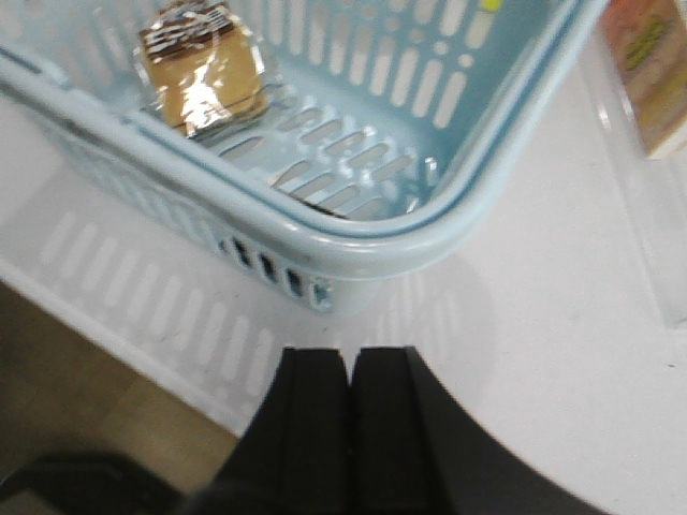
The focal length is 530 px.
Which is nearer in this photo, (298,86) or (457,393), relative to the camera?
(457,393)

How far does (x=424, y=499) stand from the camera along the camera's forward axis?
0.072 m

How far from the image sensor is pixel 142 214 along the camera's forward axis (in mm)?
395

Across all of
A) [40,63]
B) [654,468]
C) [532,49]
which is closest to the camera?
[40,63]

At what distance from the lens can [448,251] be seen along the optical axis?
199 mm

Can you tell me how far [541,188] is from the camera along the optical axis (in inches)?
16.66

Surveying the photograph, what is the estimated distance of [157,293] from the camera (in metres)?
0.370

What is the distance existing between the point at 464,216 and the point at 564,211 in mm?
257

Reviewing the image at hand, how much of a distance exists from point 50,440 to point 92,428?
80mm

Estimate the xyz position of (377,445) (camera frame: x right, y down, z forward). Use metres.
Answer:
(0.006, 0.031, 0.083)

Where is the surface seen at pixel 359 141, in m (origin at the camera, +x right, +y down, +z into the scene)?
(0.015, -0.083, 0.424)

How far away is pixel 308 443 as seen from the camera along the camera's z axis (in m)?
0.081

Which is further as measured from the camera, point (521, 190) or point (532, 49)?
point (521, 190)

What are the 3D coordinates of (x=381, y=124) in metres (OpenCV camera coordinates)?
(0.034, -0.097, 0.427)

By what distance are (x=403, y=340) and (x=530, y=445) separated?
103 millimetres

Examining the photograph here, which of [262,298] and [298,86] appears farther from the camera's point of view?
[298,86]

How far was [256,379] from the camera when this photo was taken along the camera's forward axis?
34.9cm

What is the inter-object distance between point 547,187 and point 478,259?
9.0 cm

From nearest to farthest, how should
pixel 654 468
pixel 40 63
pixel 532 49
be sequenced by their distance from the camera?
pixel 40 63
pixel 532 49
pixel 654 468

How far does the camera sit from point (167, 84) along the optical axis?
1.186 ft

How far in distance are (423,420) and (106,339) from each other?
321 mm

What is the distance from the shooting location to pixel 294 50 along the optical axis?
1.394 feet

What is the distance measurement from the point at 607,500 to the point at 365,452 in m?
0.322
